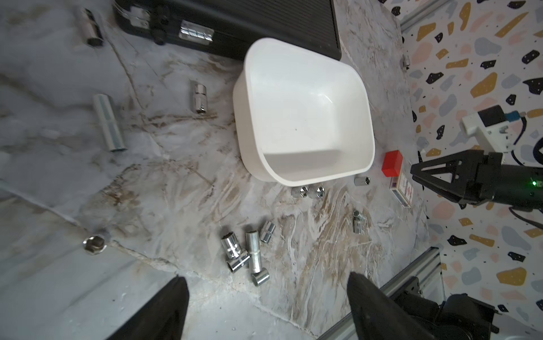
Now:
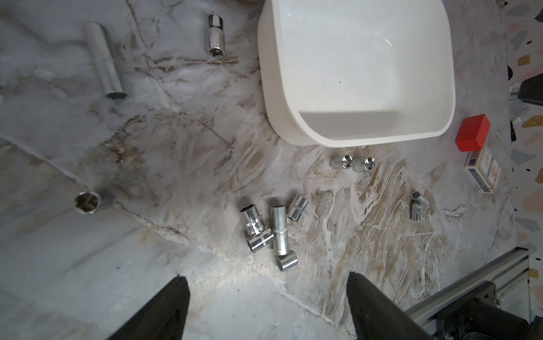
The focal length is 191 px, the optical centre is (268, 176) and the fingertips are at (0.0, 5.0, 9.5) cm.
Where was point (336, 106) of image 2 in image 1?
[293, 148]
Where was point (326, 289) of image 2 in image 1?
[292, 297]
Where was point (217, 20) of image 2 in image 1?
[201, 88]
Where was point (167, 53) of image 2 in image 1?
[159, 112]
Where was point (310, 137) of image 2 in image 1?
[274, 178]
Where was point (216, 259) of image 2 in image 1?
[201, 282]
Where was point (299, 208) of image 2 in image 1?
[269, 232]
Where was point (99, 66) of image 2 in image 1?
[104, 127]
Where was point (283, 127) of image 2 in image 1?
[254, 168]
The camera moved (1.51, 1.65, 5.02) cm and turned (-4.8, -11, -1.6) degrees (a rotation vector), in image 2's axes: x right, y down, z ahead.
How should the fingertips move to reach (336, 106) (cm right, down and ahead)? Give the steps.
Match in image 1: (293, 148)
Lens distortion: small, but non-square pixels can throw off triangulation
Depth by eye ≈ 24.2 cm
Right of the camera ≈ 8.6 cm
Down from the camera ≈ -8.3 cm
From the fingertips = (right, down, depth) - fingertips = (8.6, -8.3, 24.2) - (0.0, 5.0, 9.5) = (8.6, -13.3, 14.7) cm
Is that point where the fingertips would close? no
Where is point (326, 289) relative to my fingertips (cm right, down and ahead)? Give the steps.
Match in image 1: (292, 297)
Lens distortion: small
With the camera's turn undone = (292, 297) rotated by (4.8, 11, 1.6) degrees = (325, 281)
Shift in y = 281 - 289 = -8 px, too small to triangulate
Depth by eye ≈ 23.8 cm
Right of the camera ≈ 7.2 cm
Down from the camera ≈ 13.1 cm
From the fingertips = (right, down, depth) - fingertips = (7.2, 13.1, 23.8) - (0.0, 5.0, 9.5) = (7.2, 8.1, 14.3) cm
Is that point where the fingertips would close? no
